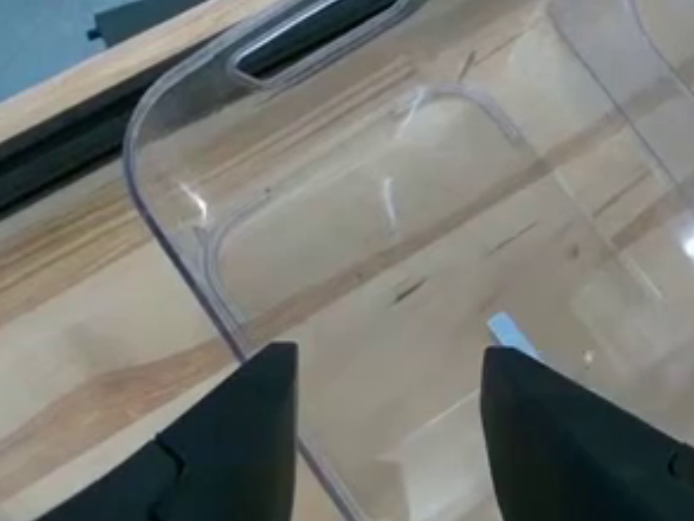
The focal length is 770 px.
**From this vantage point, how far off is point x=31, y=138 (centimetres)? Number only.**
29.9

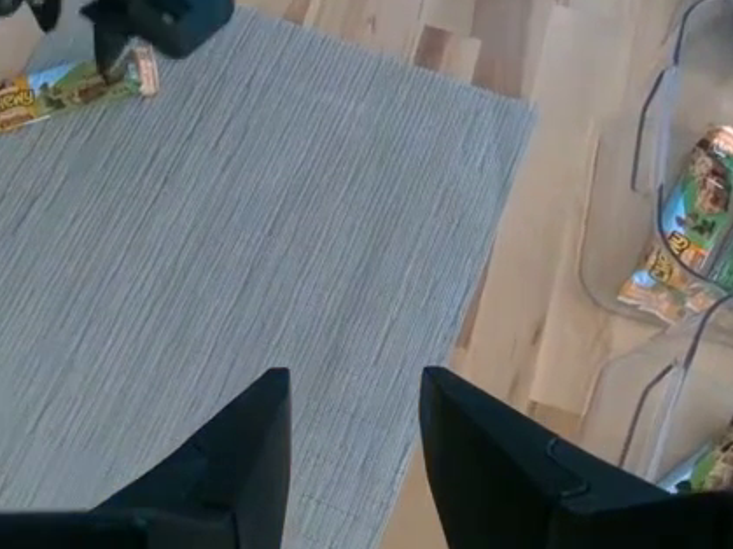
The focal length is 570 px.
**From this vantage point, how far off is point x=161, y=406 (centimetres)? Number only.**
34.4

